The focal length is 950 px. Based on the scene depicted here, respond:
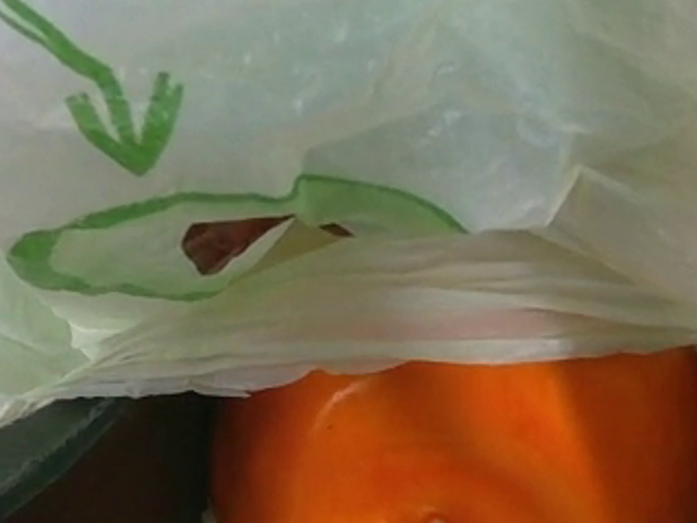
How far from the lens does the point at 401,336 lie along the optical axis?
0.370 feet

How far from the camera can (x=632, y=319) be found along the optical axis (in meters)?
0.115

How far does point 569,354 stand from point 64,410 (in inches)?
2.26

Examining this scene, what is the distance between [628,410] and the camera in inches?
4.42

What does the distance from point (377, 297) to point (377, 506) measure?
24mm

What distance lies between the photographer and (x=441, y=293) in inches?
4.46

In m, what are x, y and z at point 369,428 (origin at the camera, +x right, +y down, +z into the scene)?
(0.003, 0.020, 0.113)

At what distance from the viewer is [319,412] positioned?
114mm

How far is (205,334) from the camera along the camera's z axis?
4.49 inches

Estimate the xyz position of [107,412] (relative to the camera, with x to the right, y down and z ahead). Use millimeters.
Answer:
(-26, 16, 108)

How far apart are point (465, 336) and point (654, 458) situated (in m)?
0.028

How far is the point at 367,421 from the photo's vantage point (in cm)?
11.3

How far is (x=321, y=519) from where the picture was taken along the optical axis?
113mm

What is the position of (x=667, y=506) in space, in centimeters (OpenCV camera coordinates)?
(3.9, 3.0, 11.2)

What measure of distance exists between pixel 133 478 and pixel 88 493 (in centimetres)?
1.2

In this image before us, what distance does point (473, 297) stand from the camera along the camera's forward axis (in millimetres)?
113
